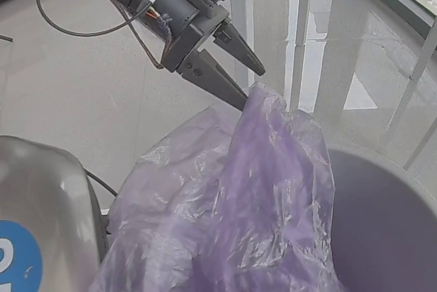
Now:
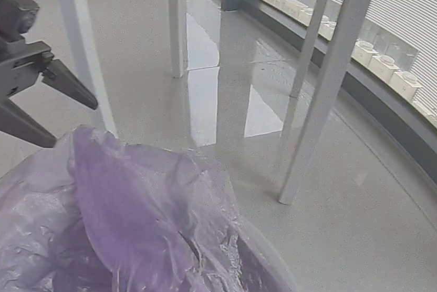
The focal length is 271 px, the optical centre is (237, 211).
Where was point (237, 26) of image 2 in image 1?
out of view
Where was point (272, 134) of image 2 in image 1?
[393, 115]
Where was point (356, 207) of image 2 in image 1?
out of view
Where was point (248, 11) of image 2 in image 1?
out of view
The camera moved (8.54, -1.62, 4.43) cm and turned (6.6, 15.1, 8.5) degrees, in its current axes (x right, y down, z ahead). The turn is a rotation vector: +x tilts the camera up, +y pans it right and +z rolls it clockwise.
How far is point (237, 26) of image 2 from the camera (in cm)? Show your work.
Same point in image 1: out of view, so can't triangulate
Depth ≈ 95.1 cm
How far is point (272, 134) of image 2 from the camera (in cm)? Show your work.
Same point in image 1: (393, 115)
Lens distortion: too large to triangulate
Depth ≈ 57.9 cm
